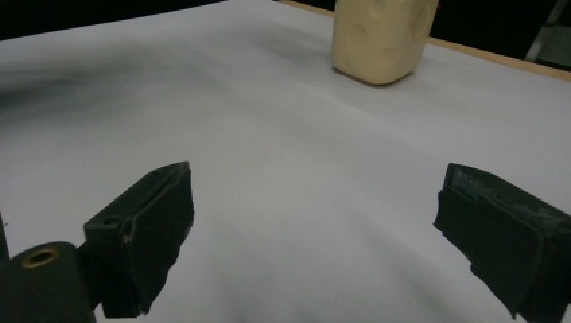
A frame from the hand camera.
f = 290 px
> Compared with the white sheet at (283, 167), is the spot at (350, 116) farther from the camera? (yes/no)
yes
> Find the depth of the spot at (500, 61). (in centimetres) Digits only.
37.4
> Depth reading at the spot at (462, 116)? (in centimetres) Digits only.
27.6
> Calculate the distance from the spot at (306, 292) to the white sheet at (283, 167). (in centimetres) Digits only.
9.6
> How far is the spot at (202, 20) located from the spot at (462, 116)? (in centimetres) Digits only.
43.8
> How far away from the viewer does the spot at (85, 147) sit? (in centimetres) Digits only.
23.9
